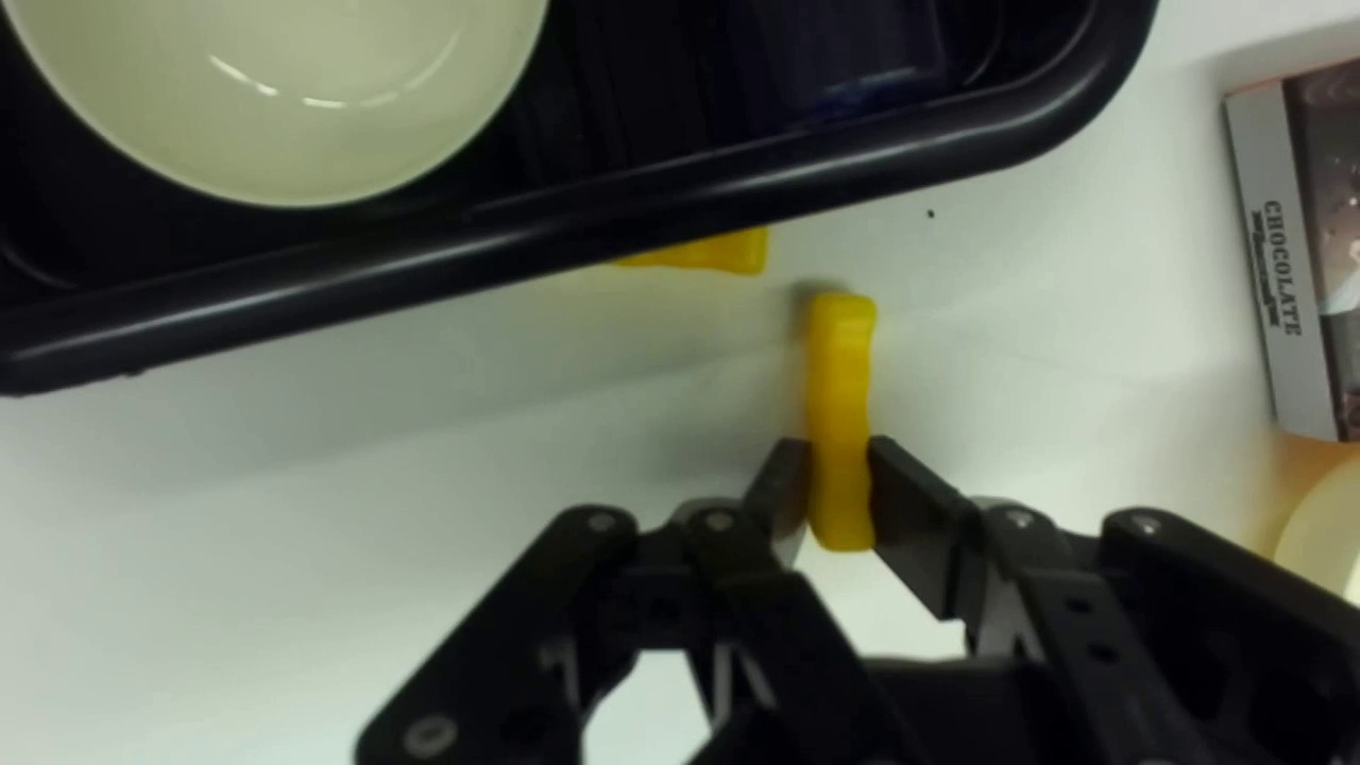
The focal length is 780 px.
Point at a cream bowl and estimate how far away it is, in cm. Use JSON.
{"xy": [288, 96], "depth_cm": 14.4}
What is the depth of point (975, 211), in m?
0.16
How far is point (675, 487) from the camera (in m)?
0.17
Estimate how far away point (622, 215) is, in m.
0.13
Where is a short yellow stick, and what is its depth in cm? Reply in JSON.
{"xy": [839, 384], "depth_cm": 15.7}
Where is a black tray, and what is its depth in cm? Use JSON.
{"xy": [596, 225], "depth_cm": 13.2}
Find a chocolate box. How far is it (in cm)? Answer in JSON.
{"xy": [1307, 265], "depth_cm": 15.2}
